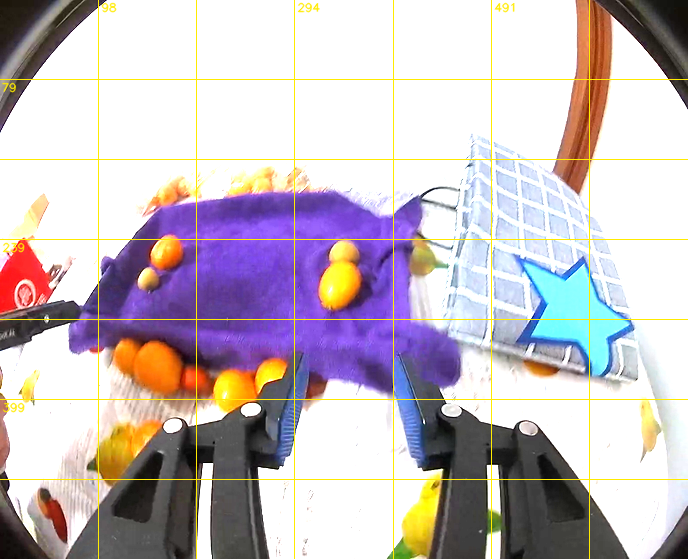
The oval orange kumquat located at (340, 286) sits 0.21 metres from the camera.
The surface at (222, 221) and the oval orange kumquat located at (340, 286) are 0.21 metres apart.
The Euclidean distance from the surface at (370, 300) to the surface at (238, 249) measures 0.16 metres.
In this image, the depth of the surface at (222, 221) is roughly 0.31 metres.
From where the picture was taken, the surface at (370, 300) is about 0.22 metres away.
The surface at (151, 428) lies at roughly 0.12 metres from the camera.
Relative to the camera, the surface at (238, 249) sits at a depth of 0.28 metres.
